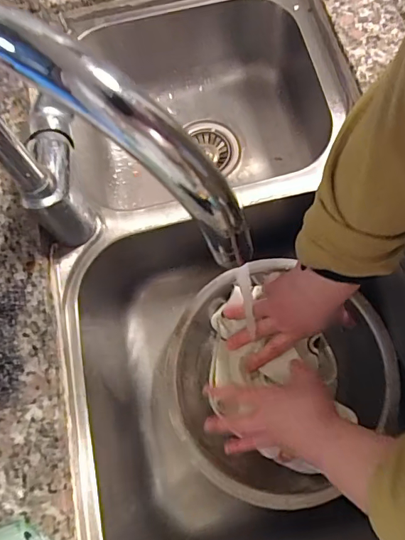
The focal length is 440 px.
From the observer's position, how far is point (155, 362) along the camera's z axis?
64.1 centimetres

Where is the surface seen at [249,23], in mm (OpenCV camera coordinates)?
(72, -378, 609)

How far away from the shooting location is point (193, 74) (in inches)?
27.13

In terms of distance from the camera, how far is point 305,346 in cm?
55.8

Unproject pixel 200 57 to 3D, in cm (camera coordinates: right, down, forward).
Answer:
(0.0, -34.7, 66.1)

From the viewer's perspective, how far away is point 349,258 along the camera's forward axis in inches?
14.41

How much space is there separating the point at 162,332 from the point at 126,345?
5.1cm

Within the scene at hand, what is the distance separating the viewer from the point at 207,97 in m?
0.707

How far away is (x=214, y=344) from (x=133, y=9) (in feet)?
1.555

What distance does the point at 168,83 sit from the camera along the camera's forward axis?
2.280 ft

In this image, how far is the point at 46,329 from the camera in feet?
1.473

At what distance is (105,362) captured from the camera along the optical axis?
0.618 metres

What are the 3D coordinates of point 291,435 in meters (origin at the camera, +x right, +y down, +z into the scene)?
(0.088, 0.150, 0.435)

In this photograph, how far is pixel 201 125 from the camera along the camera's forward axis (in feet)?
2.309

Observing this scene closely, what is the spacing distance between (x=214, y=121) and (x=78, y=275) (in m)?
0.363

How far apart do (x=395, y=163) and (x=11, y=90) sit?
46.3 centimetres
